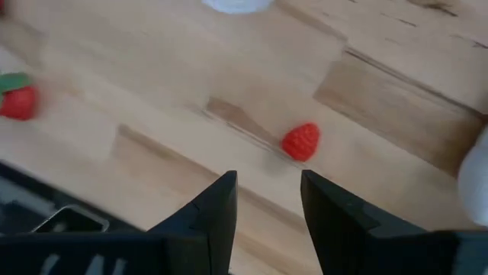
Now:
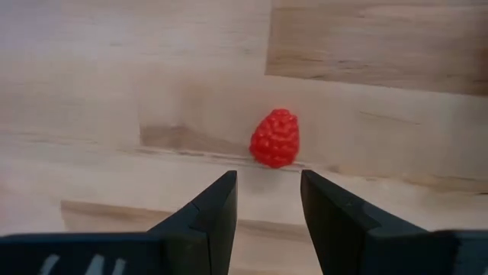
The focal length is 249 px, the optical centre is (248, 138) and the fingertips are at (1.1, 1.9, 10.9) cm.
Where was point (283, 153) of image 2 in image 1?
[304, 152]
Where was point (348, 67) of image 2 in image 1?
[365, 116]
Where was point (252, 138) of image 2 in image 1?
[287, 135]
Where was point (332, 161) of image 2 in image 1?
[329, 170]
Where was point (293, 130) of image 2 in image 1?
[316, 140]
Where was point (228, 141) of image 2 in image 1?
[264, 130]
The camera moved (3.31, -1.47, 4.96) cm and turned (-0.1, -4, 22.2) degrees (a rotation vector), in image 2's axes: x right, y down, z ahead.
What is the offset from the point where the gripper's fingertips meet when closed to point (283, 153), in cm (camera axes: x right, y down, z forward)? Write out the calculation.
In image 1: (304, 152)
Lens distortion: small
Without the rotation = (304, 152) rotated by (0.1, 4, -22.2) degrees = (323, 126)
Parallax in x = 323 − 283 = 40 px
Pixels from centre = 323 − 248 = 75 px
Depth = (focal length × move right − pixels from centre × move ahead) / parallax = (249 × 3.31 − 75 × 4.96) / 40 = (824.19 − 372) / 40 = 452.19 / 40 = 11.3 cm
Right of the camera = (x − centre x) × depth / focal length = (283 − 248) × 11.3 / 249 = 1.6 cm
Down from the camera = (y − centre y) × depth / focal length = (153 − 138) × 11.3 / 249 = 0.7 cm
From the fingertips = (right, down, depth) − fingertips = (1.6, 0.7, 11.3) − (1.1, 1.9, 10.9) = (0.5, -1.2, 0.4) cm
Between the fingers? maybe
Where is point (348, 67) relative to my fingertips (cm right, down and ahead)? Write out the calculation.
In image 1: (365, 116)
Lens distortion: small
Without the rotation = (365, 116) rotated by (0.1, 4, -22.2) degrees = (369, 67)
Parallax in x = 369 − 348 = 21 px
Pixels from centre = 369 − 248 = 121 px
Depth = (focal length × move right − pixels from centre × move ahead) / parallax = (249 × 3.31 − 121 × 4.96) / 21 = (824.19 − 600.16) / 21 = 224.03 / 21 = 10.7 cm
Right of the camera = (x − centre x) × depth / focal length = (348 − 248) × 10.7 / 249 = 4.3 cm
Down from the camera = (y − centre y) × depth / focal length = (67 − 138) × 10.7 / 249 = -3.1 cm
From the fingertips = (right, down, depth) − fingertips = (4.3, -3.1, 10.7) − (1.1, 1.9, 10.9) = (3.2, -5.0, -0.2) cm
Between the fingers? no
